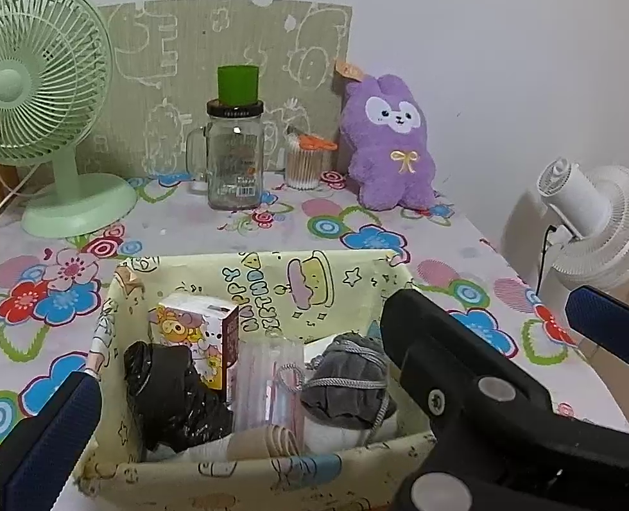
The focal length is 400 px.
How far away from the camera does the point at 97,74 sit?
331 millimetres

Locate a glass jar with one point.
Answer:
[235,158]

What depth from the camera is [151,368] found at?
0.193m

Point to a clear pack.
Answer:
(266,379)

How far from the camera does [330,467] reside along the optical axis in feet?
0.470

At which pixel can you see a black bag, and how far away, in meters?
(173, 392), 0.198 meters

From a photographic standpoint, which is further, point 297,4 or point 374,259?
point 297,4

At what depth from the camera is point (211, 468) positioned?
134 mm

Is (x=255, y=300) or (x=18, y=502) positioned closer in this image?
(x=18, y=502)

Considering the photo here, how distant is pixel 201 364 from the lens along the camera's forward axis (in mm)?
241

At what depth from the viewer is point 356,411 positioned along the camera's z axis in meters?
0.214

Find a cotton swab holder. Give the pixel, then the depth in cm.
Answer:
[303, 161], 56.8 cm

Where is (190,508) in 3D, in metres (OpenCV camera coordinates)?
(-0.052, 0.114, 0.144)

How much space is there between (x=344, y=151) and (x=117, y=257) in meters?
0.392

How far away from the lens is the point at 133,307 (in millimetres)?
239

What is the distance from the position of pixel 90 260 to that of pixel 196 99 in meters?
0.305

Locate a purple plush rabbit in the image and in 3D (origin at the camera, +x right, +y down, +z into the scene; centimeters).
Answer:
(391, 142), at (11.2, -16.0, 53.9)

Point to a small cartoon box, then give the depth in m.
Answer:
(199, 337), 0.235 m

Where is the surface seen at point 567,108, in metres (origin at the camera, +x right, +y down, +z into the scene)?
(0.586, -0.330, 0.720)

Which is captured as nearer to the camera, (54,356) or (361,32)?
(54,356)

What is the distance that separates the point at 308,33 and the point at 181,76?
0.205 meters

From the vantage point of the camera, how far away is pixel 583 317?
134mm

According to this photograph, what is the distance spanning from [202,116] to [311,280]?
416 mm
